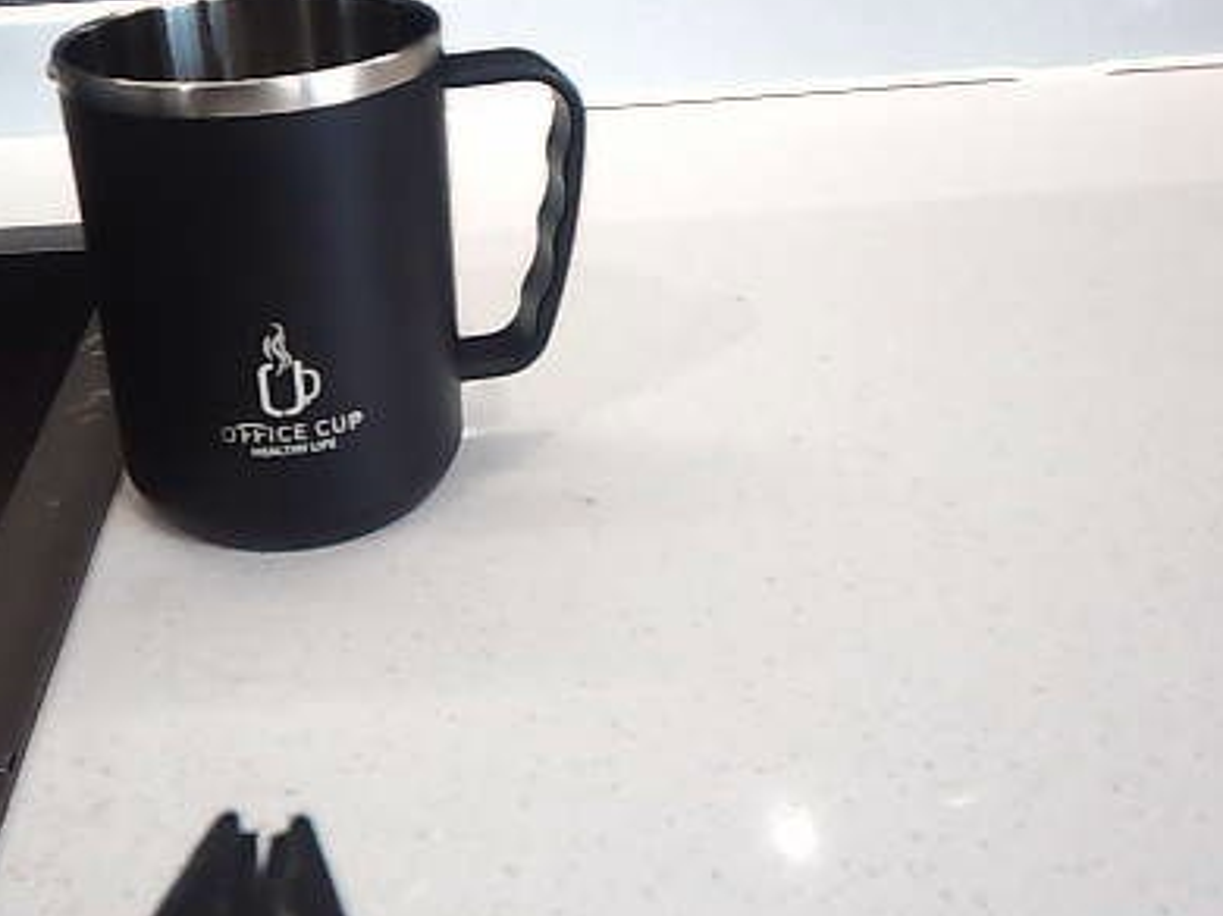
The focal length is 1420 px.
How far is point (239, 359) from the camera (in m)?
0.298
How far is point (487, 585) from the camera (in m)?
0.306
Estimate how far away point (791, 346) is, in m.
0.399
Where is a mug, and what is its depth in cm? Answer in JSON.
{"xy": [255, 136], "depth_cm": 27.7}
